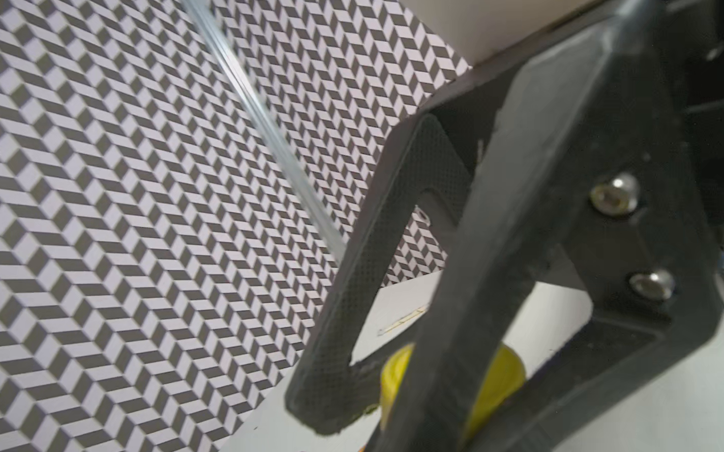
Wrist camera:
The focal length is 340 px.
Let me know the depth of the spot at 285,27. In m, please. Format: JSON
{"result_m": 0.733}
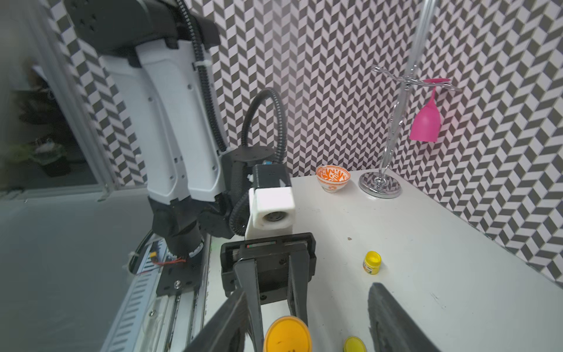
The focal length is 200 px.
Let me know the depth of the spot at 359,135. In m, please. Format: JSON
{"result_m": 0.793}
